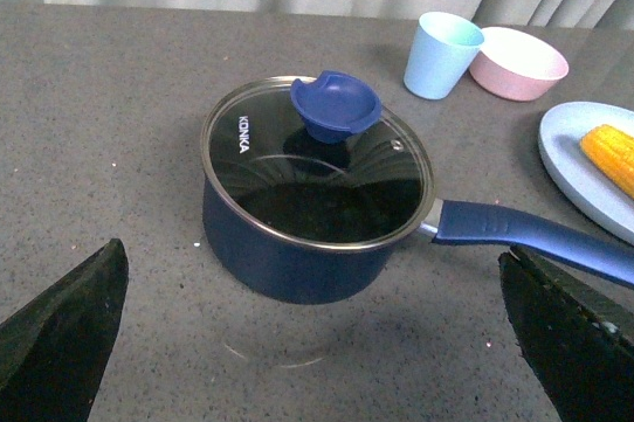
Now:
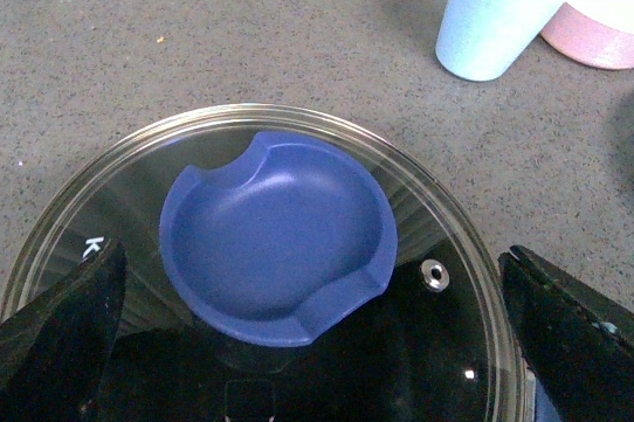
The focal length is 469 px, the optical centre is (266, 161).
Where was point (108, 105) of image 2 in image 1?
[196, 92]
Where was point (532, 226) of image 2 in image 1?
[458, 177]
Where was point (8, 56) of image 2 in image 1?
[128, 59]
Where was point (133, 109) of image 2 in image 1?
[213, 95]
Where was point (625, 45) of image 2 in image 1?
[521, 84]
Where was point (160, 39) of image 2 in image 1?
[225, 58]
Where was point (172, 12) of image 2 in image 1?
[231, 43]
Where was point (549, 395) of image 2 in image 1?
on the gripper
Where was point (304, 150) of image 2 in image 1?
[344, 77]
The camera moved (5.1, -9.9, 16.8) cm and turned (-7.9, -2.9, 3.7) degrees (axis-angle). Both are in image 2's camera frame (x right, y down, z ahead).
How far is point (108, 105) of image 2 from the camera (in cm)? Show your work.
In image 1: (196, 92)
Lens distortion: small
With the camera's turn undone = (196, 92) rotated by (7.9, 2.9, -3.7) degrees = (212, 29)
Disparity in x = 212 - 108 = 104 px
Pixels from centre = 212 - 266 = -54 px
Depth = (focal length · move right - pixels from centre · move ahead) / disparity = (469 · 5.1 - (-54) · 16.8) / 104 = (2391.9 - (-907.2)) / 104 = 3299.1 / 104 = 31.7 cm
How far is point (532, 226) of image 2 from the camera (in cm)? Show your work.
In image 1: (458, 177)
Lens distortion: small
With the camera's turn undone = (458, 177) rotated by (7.9, 2.9, -3.7) degrees = (486, 98)
Disparity in y = 98 - 226 = -128 px
Pixels from centre = 98 - 161 = -63 px
Depth = (focal length · move down - pixels from centre · move ahead) / disparity = (469 · (-9.9) - (-63) · 16.8) / (-128) = (-4643.1 - (-1058.4)) / (-128) = -3584.7 / (-128) = 28.0 cm
